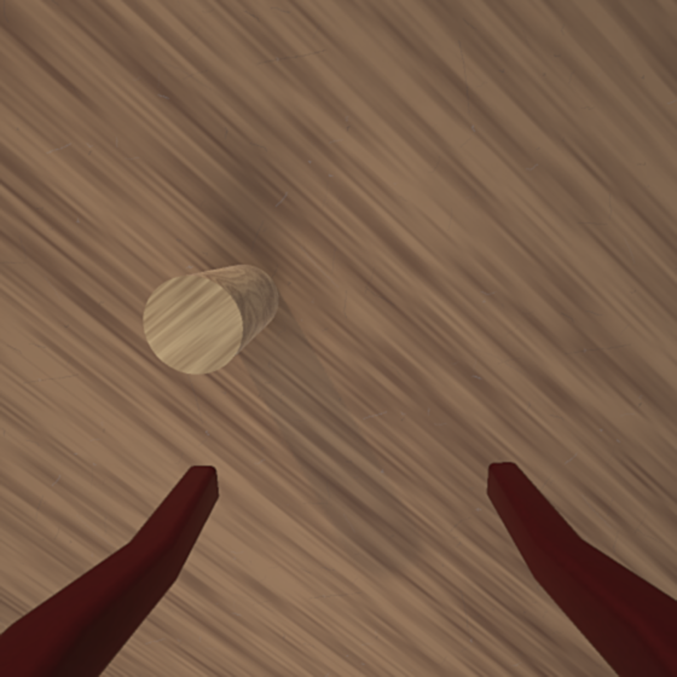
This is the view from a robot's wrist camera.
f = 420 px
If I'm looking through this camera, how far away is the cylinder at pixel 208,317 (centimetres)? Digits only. 13.2
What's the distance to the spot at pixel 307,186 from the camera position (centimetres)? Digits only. 18.5
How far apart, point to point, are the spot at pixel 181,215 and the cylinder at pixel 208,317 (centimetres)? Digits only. 8.1
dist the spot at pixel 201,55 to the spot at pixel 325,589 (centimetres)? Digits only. 26.4
